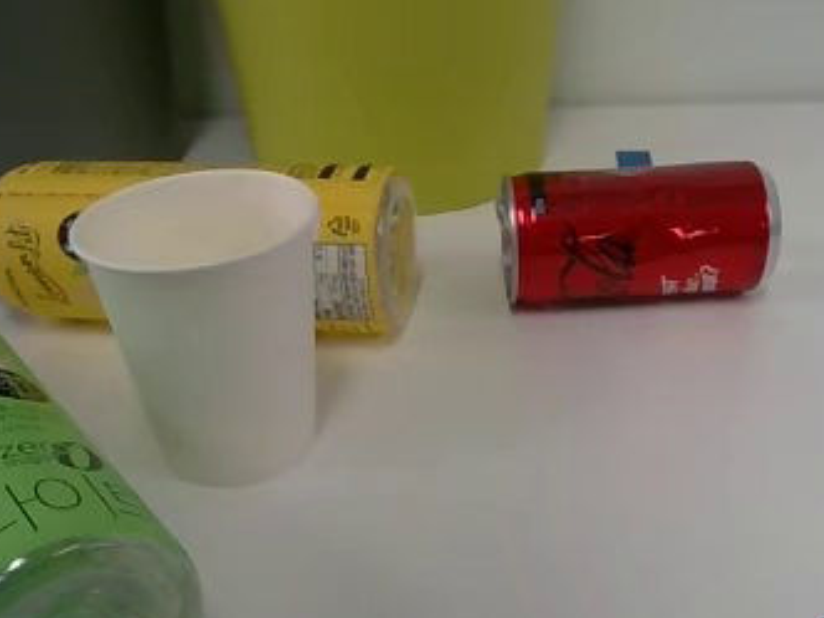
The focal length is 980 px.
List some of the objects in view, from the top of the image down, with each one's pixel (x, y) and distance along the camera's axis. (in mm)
red soda can: [683, 229], 372 mm
white paper cup: [204, 281], 258 mm

